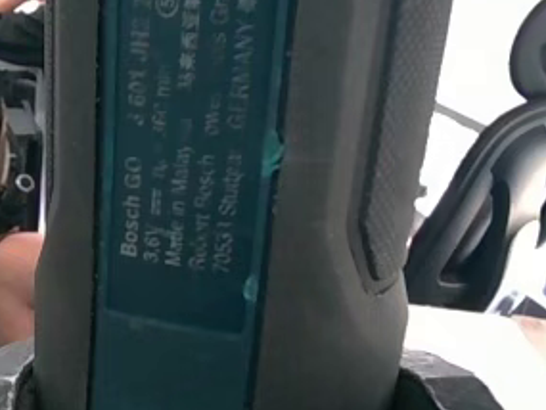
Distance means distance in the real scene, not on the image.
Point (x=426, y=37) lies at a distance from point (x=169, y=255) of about 1 inch.
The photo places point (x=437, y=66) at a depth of 3 inches.
